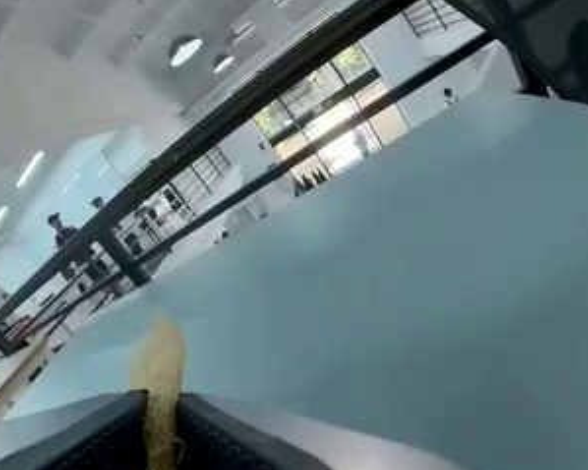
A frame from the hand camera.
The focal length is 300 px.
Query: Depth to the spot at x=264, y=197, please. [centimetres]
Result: It's roughly 621.7 cm from the lens.
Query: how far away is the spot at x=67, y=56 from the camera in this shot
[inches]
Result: Looks like 131.2 in.
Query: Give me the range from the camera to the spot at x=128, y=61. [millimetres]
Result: Somewhere near 4533 mm.
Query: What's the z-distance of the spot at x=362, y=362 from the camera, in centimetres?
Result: 23.8 cm, roughly.
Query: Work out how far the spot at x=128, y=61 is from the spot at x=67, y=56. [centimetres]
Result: 133.6 cm or so.
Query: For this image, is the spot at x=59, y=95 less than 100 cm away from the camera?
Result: No.
